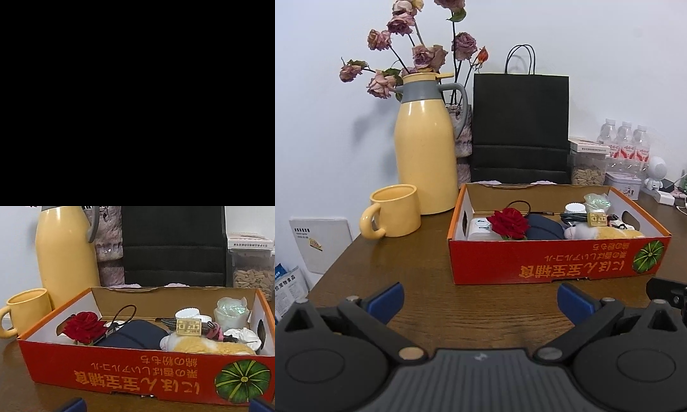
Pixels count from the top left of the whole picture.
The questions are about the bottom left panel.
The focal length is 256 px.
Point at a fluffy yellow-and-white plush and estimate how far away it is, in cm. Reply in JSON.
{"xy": [210, 345], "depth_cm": 28.5}
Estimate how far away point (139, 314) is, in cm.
50.1
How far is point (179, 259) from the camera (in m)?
0.591
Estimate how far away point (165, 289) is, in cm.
46.3
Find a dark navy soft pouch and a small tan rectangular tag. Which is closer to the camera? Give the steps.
Dark navy soft pouch: at (132, 334), depth ≈ 35.7 cm
Small tan rectangular tag: at (189, 327), depth ≈ 31.7 cm
Comparison: 31.7 < 35.7
Closer: small tan rectangular tag
